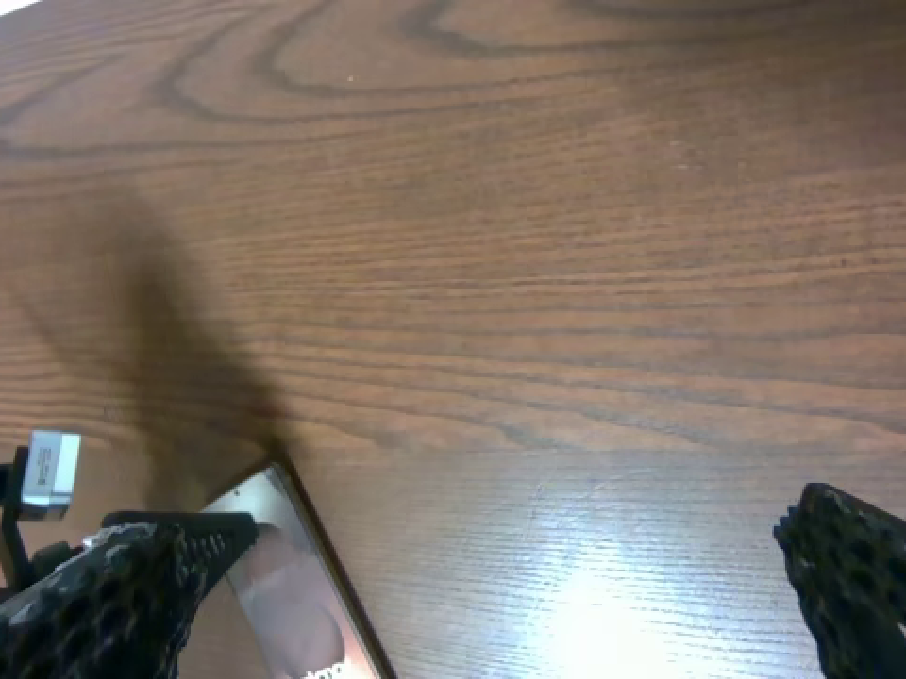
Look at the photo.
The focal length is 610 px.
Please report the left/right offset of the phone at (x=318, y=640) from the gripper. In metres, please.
0.088 metres left.
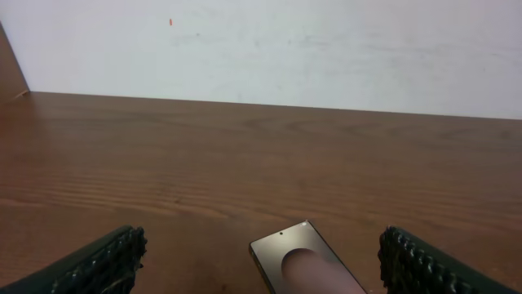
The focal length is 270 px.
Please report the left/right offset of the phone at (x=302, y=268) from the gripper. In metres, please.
0.038 metres right.
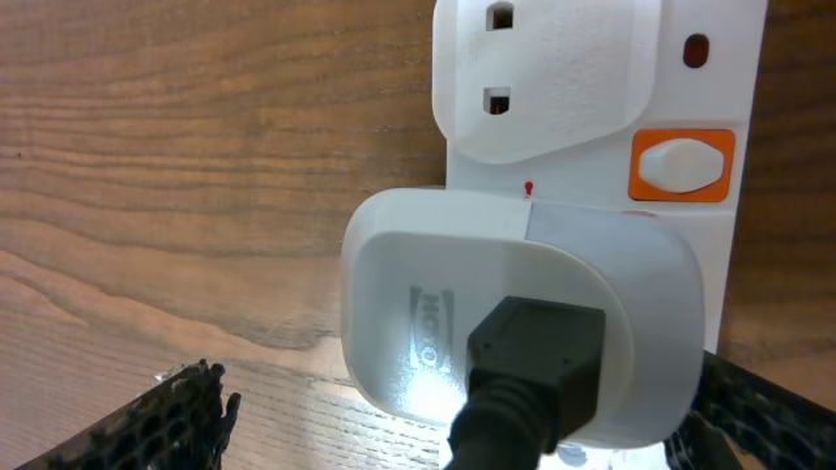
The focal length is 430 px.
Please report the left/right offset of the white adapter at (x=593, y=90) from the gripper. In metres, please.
0.037 metres right.
